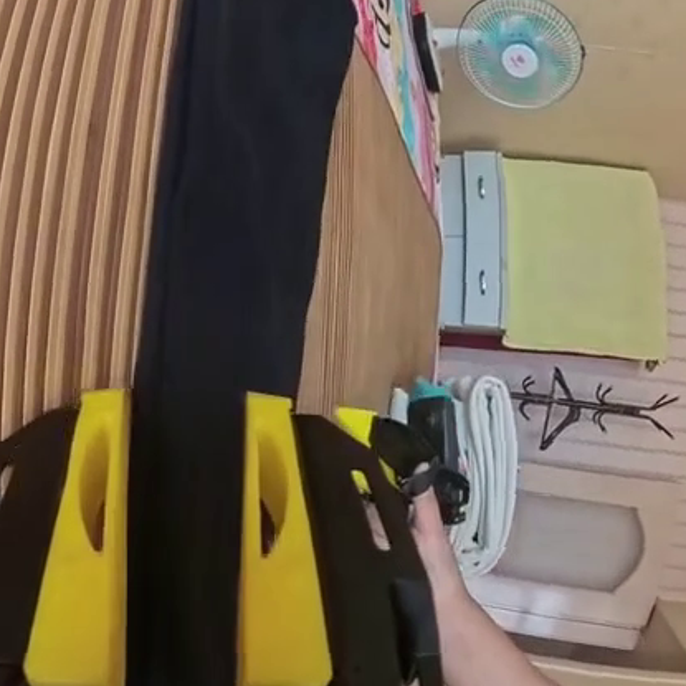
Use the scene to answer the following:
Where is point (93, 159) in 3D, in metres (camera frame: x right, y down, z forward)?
(-0.090, -0.074, 0.155)

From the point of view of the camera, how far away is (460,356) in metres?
2.579

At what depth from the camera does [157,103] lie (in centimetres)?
18.9

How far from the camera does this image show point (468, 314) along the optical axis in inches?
87.19

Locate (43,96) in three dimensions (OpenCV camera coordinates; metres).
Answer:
(-0.096, -0.091, 0.128)

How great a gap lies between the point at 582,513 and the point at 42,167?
2.965 metres

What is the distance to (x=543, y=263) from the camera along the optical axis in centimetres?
224.7

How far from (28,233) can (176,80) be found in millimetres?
116

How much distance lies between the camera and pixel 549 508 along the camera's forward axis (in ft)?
8.299

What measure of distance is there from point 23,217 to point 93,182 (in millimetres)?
37

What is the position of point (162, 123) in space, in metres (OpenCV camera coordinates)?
(-0.076, -0.105, 0.193)

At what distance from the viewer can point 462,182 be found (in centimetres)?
222.0

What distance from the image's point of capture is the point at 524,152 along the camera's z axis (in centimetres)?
222.3

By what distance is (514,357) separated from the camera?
250.4cm

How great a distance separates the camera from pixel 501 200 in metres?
2.190
